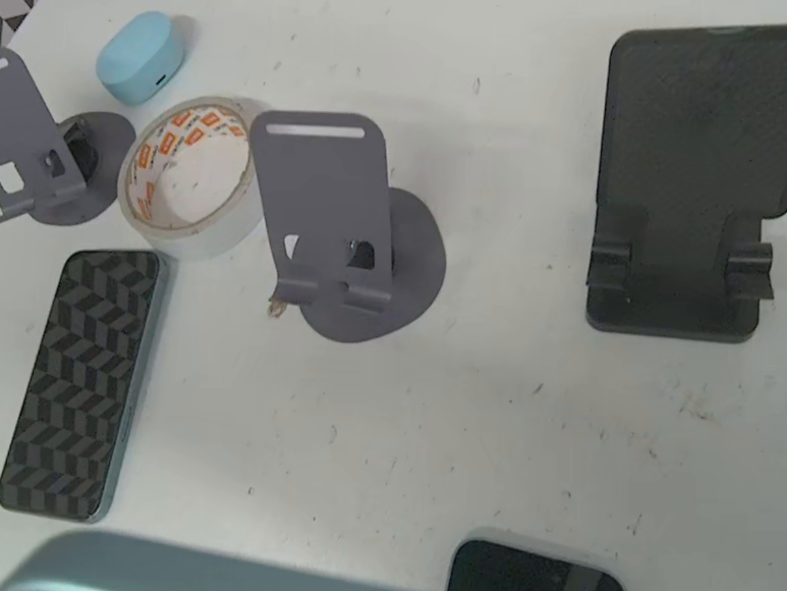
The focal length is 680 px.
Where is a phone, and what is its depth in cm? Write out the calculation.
Location: (70, 434)
Opposite edges: (46, 515), (123, 251)
Apparent span = √((123 - 46)² + (515 - 251)²) = 275 px
Real span ≈ 14.5 cm
Depth = focal length · real span / apparent span = 680 · 14.5 / 275 = 35.9 cm
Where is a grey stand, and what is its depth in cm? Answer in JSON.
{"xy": [355, 235], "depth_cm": 29.3}
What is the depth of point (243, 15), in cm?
46.1
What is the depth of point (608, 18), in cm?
37.5
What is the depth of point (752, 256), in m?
0.273
